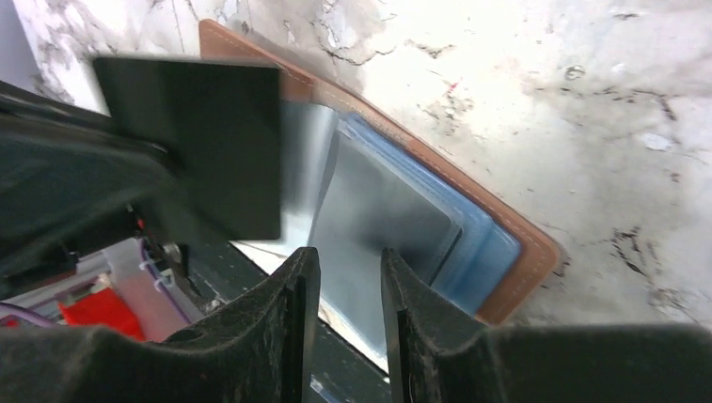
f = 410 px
(1) How much distance separates the camera from pixel <451, 145>? I need it in cm.
Solution: 12.6 centimeters
(2) Give the depth of pixel <85, 149> relative to the camera. I need it in cm.
Solution: 12.3 centimeters
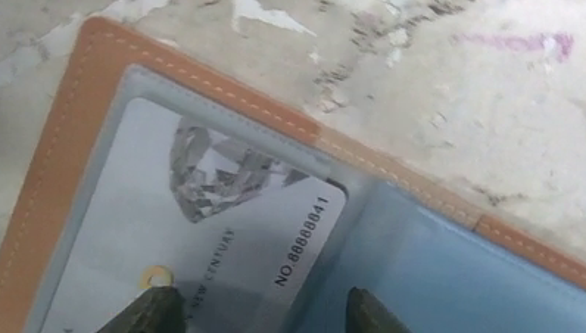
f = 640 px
(3) How much distance separates the camera from pixel <155, 16>? I need it in cm.
Solution: 14.8 centimeters
(4) Give the depth of pixel <404, 128> relative to the camera. I need it in cm.
Solution: 15.1 centimeters
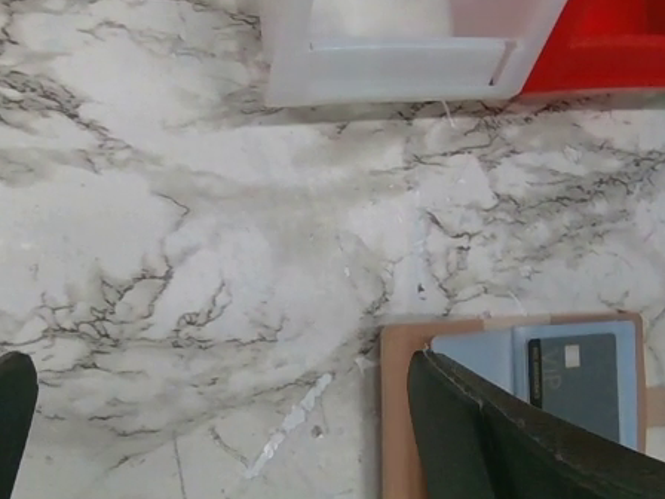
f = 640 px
(5) How much distance separates the camera from pixel <639, 325>? I need it in cm.
Solution: 36.4 centimeters
(6) Give the depth of pixel <285, 354> relative to the camera. I need it in cm.
Solution: 29.0 centimeters
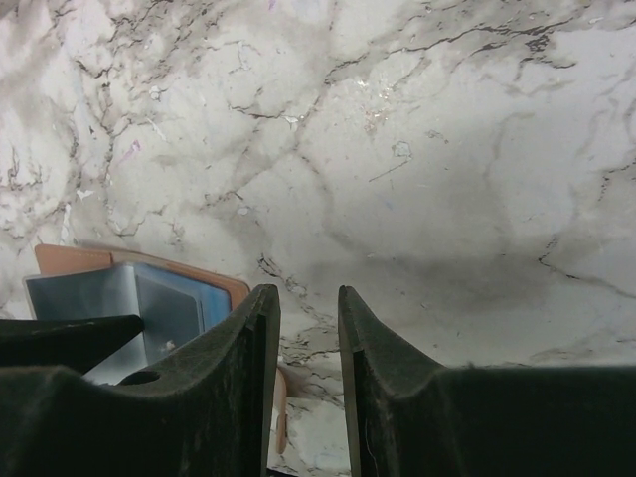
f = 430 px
(7) How much distance separates the camera from pixel <621, 135>? I need it in cm.
Solution: 11.9 centimeters
(8) Give the depth of pixel <392, 174> relative to the camera. I need it in cm.
Solution: 15.9 centimeters
